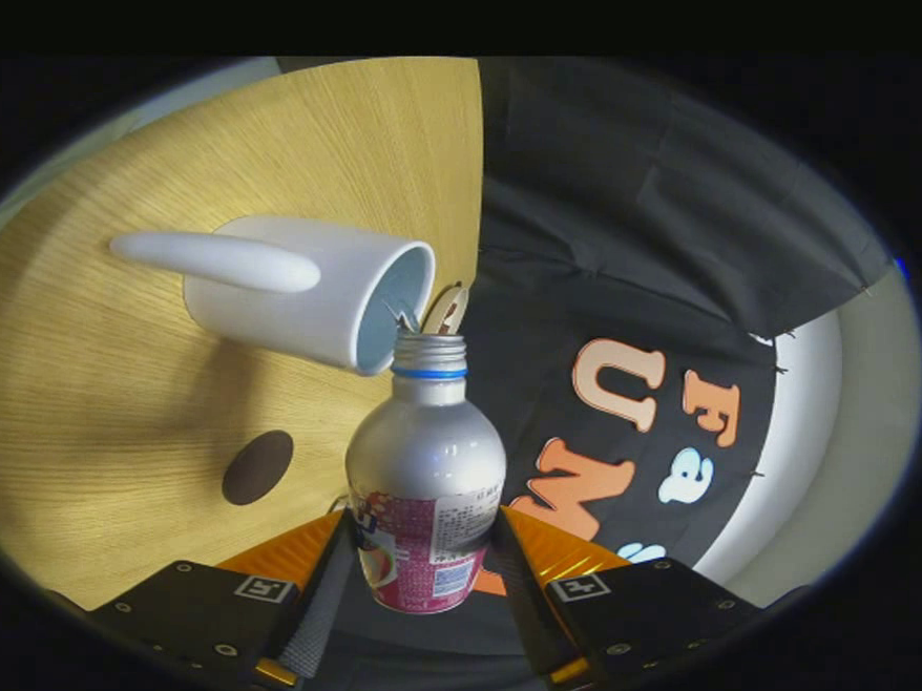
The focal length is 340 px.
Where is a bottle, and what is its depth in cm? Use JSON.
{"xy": [425, 462], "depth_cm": 10.5}
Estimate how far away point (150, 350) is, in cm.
10.2
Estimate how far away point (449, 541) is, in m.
0.11
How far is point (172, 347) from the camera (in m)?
0.11
